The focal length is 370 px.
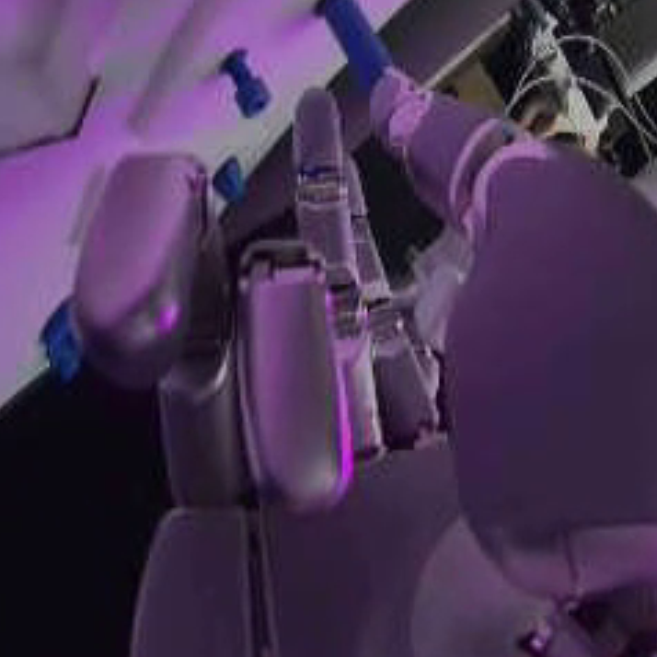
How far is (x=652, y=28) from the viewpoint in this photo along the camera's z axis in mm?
794

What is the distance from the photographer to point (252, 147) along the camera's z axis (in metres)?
0.265

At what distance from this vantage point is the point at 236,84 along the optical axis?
0.136 metres

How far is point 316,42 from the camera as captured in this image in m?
0.175

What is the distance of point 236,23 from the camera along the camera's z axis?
0.116 metres

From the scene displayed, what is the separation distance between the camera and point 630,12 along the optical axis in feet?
2.721

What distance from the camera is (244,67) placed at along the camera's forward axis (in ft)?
0.439

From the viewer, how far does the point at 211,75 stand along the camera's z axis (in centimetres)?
13.5
